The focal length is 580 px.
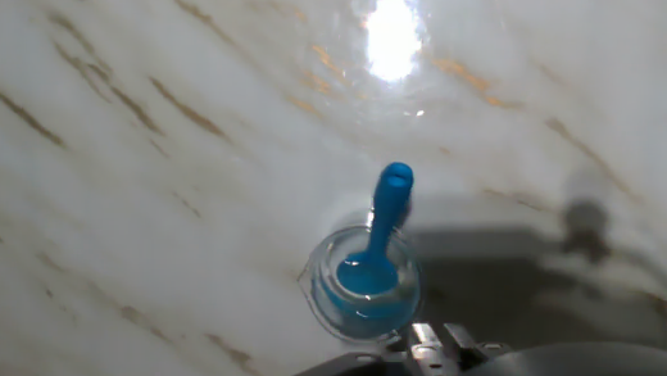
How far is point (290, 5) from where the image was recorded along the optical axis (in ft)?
1.353

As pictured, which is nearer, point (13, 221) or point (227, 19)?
point (227, 19)

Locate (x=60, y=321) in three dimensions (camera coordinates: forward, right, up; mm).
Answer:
(451, -211, -104)

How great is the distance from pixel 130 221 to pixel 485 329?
27.5cm

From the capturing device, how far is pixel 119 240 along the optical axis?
44.0cm

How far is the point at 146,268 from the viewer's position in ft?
1.444

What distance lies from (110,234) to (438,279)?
24.7 cm

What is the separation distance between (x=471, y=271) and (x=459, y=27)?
0.171 m

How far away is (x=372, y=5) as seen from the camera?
0.406m

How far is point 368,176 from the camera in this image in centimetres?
41.7

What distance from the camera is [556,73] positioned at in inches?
15.67

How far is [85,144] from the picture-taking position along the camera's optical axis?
0.437m

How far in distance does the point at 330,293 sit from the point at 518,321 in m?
0.138

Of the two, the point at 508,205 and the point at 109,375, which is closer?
the point at 508,205

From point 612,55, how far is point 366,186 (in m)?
0.188

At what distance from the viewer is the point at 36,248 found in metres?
0.448

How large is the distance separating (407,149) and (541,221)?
10.7 cm

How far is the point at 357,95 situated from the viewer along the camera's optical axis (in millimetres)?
413

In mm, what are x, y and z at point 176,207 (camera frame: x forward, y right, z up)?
(434, -117, -14)

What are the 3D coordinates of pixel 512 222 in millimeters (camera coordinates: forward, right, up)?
(410, 127, -25)

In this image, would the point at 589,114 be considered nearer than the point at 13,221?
Yes
